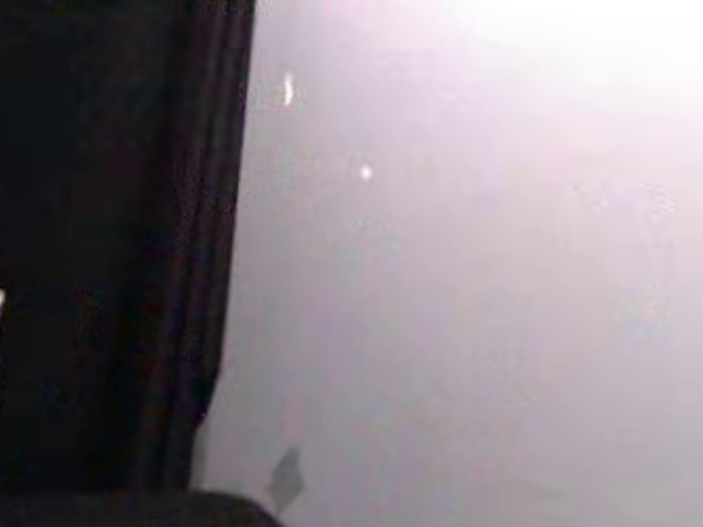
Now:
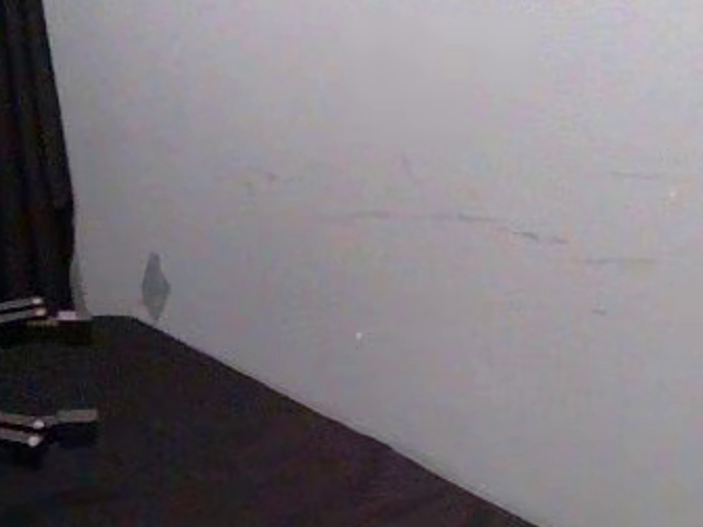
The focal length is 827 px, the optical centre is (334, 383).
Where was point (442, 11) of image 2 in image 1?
[672, 333]
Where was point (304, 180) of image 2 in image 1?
[480, 437]
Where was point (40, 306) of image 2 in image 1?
out of view
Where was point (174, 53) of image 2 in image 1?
[365, 277]
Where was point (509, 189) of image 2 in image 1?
out of view
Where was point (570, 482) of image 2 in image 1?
out of view
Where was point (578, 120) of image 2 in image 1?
out of view
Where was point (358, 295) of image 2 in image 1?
out of view
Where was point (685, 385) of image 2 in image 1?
out of view
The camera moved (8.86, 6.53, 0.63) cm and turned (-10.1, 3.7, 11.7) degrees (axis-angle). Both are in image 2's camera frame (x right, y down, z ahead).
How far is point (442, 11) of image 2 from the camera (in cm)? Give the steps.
Same point in image 1: (672, 333)
Lens distortion: small
Without the rotation = (672, 333) rotated by (10.1, -3.7, -11.7) degrees = (589, 124)
Disparity in x = 589 - 442 = 147 px
Pixels from centre = 589 - 334 = 255 px
Depth = (focal length * move right - pixels from centre * move ahead) / disparity = (827 * 8.86 - 255 * 0.63) / 147 = (7327.22 - 160.65) / 147 = 7166.57 / 147 = 48.8 cm
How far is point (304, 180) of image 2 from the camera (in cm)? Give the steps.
Same point in image 1: (480, 437)
Lens distortion: small
Without the rotation = (480, 437) rotated by (10.1, -3.7, -11.7) degrees = (420, 267)
Disparity in x = 420 - 304 = 116 px
Pixels from centre = 420 - 334 = 86 px
Depth = (focal length * move right - pixels from centre * move ahead) / disparity = (827 * 8.86 - 86 * 0.63) / 116 = (7327.22 - 54.18) / 116 = 7273.04 / 116 = 62.7 cm
